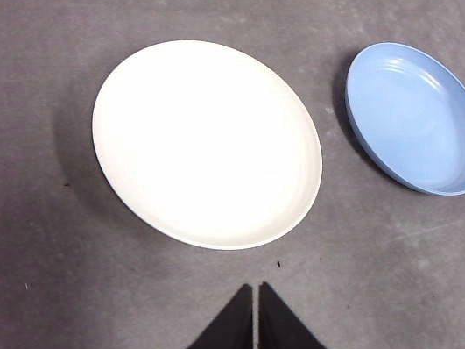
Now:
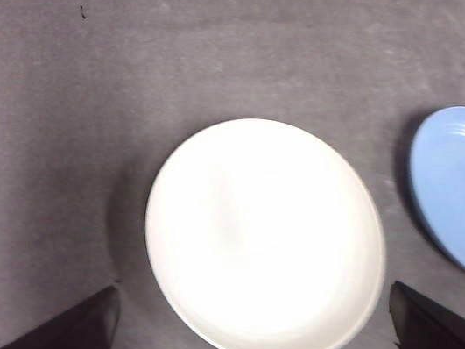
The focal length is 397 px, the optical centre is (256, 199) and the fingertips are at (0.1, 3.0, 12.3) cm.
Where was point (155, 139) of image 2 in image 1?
[100, 61]
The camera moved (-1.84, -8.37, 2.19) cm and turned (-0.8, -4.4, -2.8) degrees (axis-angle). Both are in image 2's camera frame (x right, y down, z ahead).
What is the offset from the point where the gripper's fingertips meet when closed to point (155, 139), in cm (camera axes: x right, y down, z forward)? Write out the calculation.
Same point in image 1: (100, 61)
Lens distortion: small
With the camera's turn undone = (100, 61) rotated by (0.8, 4.4, 2.8) degrees = (140, 52)
Disparity in y = 52 - 139 = -87 px
Pixels from centre = 52 - 199 = -147 px
Depth = (focal length × move down - pixels from centre × move ahead) / disparity = (397 × (-8.37) - (-147) × 2.19) / (-87) = (-3322.89 - (-321.93)) / (-87) = -3000.96 / (-87) = 34.5 cm
Right of the camera = (x - centre x) × depth / focal length = (155 - 256) × 34.5 / 397 = -8.8 cm
Down from the camera = (y - centre y) × depth / focal length = (139 - 199) × 34.5 / 397 = -5.2 cm
Offset = (right, down, depth) - fingertips = (-8.8, -5.2, 34.5) - (0.1, 3.0, 12.3) = (-8.9, -8.2, 22.2) cm
Between the fingers? no
